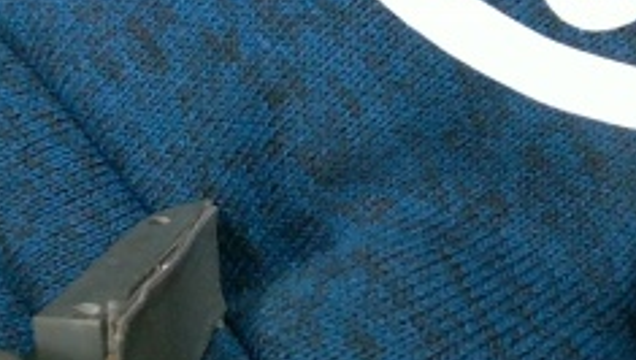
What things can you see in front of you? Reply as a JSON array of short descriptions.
["blue and dark knitted fabric", "grey gripper finger", "white curved shape"]
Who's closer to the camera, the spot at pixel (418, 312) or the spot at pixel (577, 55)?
The spot at pixel (418, 312)
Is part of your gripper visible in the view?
Yes, part of my gripper is visible at the lower left.
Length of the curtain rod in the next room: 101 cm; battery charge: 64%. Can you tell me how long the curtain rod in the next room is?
The curtain rod in the next room is 101 cm long.
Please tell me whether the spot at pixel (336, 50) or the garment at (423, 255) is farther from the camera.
The spot at pixel (336, 50)
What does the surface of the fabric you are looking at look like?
It has a knitted texture with irregular darker flecks.
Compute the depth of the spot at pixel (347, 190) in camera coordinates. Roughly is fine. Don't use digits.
Ten centimetres
